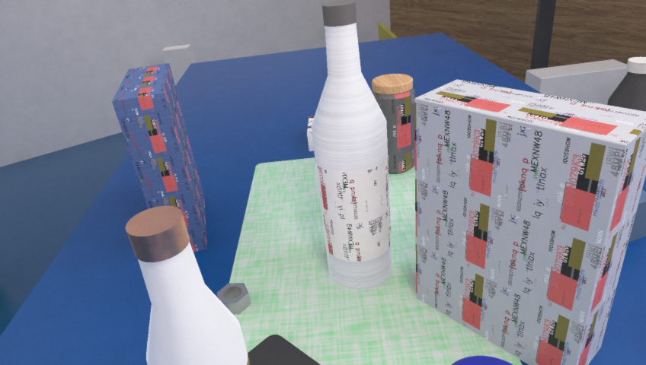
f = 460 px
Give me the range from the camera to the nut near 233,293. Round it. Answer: 53 cm.
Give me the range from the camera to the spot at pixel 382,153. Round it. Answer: 46 cm.
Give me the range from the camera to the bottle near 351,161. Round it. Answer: 45 cm.
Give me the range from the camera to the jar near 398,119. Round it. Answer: 70 cm.
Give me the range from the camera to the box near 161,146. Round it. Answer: 55 cm.
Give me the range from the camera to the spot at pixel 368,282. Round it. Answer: 52 cm.
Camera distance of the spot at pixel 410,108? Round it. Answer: 70 cm.
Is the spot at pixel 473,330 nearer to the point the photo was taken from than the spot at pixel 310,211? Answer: Yes.
